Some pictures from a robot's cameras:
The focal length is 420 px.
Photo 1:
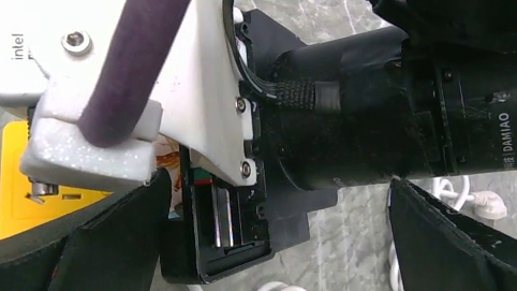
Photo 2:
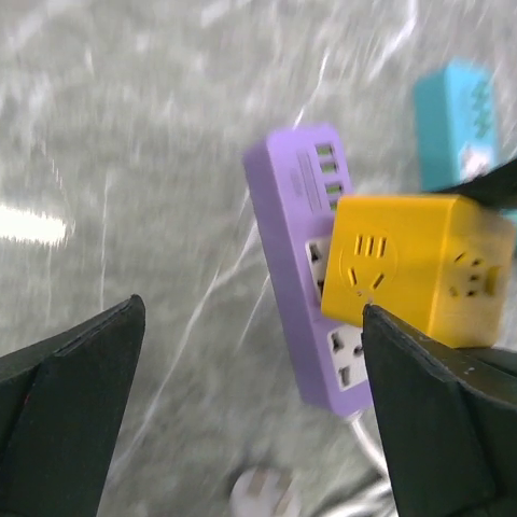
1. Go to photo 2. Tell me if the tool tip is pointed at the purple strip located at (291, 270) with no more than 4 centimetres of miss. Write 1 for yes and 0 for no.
0
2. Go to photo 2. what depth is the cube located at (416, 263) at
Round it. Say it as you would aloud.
Sixteen centimetres.
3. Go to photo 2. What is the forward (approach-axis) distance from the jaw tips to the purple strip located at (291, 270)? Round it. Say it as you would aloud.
Six centimetres.
